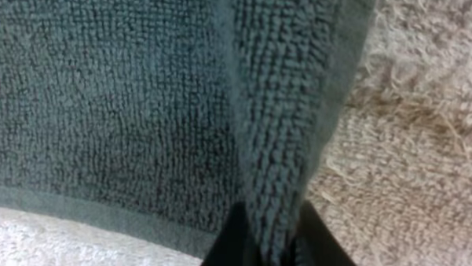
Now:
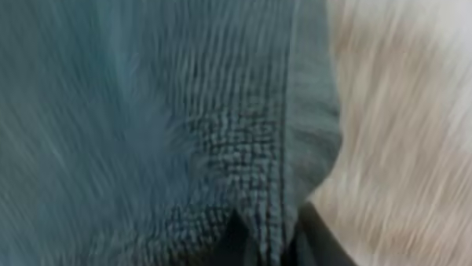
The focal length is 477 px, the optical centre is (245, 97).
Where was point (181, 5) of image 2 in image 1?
out of view
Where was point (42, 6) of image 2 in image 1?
out of view
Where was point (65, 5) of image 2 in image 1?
out of view
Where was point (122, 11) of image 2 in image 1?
out of view
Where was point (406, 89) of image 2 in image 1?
out of view
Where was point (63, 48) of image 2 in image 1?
out of view
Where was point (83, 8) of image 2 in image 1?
out of view
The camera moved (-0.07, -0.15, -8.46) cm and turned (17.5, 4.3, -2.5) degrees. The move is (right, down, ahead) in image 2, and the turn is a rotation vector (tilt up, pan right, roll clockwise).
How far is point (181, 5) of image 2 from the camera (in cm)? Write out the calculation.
Match in image 1: out of view, so can't triangulate
Depth: about 16.0 cm
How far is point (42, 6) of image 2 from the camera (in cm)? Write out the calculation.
Match in image 1: out of view, so can't triangulate
Depth: about 16.8 cm
